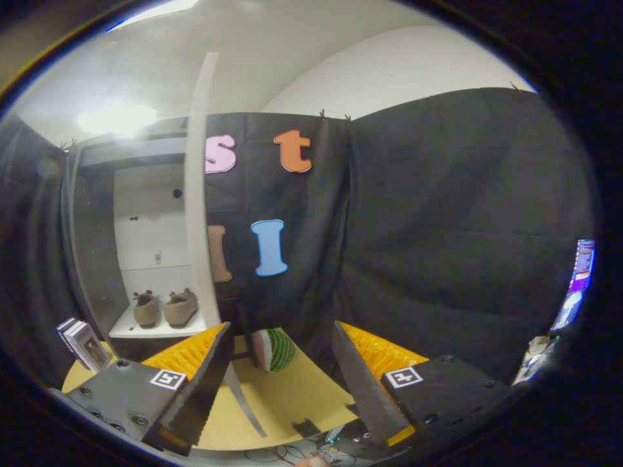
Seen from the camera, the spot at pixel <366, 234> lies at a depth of 97.4 cm.
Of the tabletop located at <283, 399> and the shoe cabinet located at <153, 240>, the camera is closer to the tabletop.
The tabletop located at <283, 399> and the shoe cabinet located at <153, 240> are 79.9 cm apart.
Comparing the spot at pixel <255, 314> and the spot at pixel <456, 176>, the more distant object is the spot at pixel <255, 314>.
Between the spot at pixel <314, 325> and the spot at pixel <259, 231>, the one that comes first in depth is the spot at pixel <259, 231>.
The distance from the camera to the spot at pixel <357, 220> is 102.8 cm.
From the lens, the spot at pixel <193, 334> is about 45.8 cm away.
